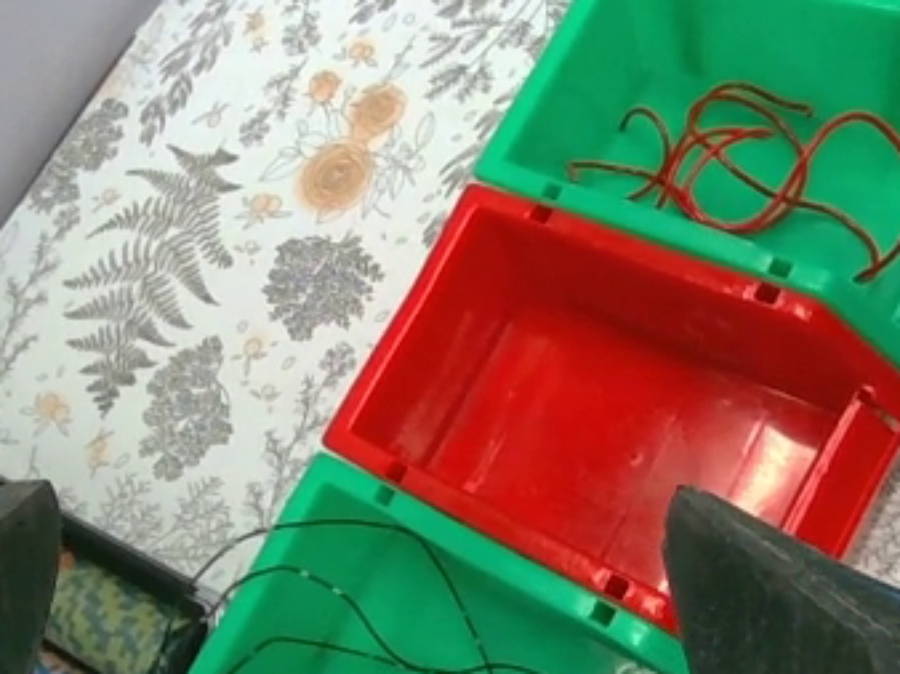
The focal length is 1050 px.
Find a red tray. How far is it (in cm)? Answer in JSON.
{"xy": [565, 371], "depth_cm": 45.2}
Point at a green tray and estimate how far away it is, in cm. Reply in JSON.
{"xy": [667, 19], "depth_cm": 44.0}
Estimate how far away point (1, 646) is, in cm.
12.8
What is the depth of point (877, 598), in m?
0.10
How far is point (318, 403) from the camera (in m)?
0.49
